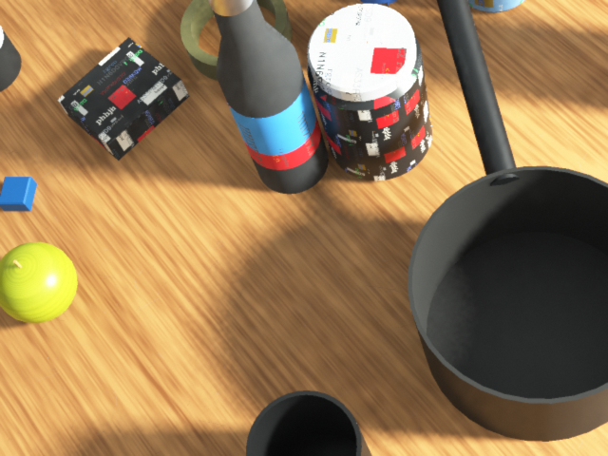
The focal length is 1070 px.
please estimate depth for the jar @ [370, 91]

75.5 cm

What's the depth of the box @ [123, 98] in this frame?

91.6 cm

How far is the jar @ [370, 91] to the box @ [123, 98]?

25.8 cm

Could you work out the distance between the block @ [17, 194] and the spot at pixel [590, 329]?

47.8 cm

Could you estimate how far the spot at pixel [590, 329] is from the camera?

77.5 cm

